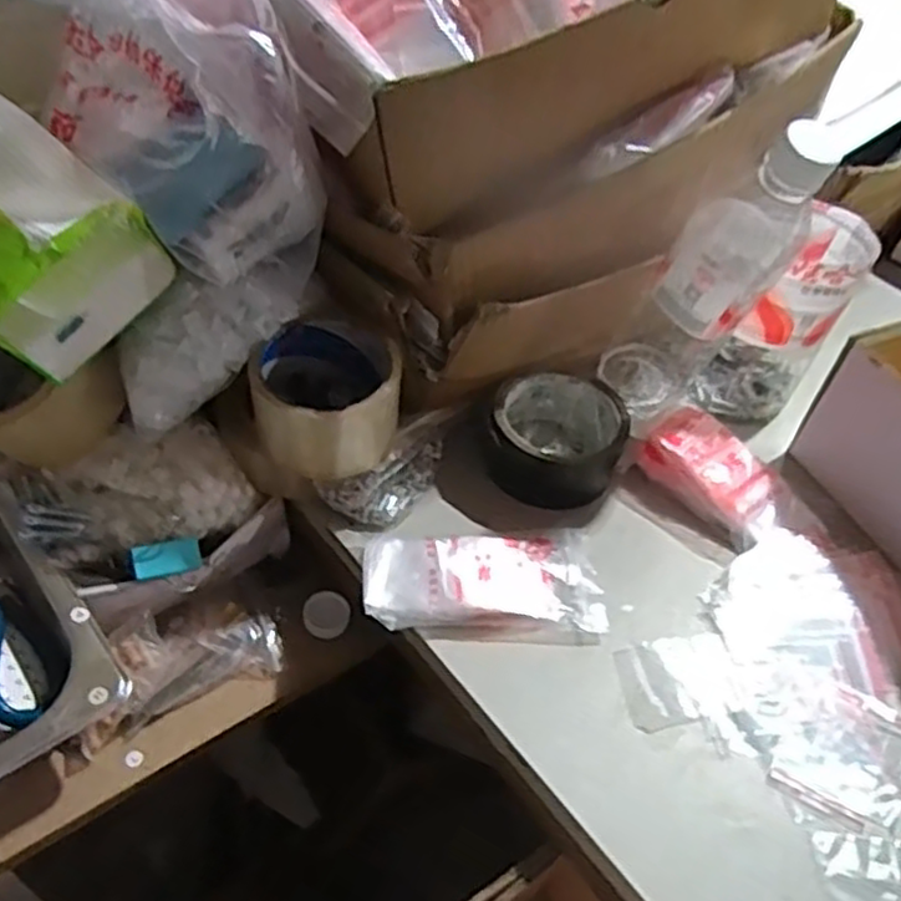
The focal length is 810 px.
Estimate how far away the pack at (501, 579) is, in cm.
48.9
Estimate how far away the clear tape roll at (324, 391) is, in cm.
50.0
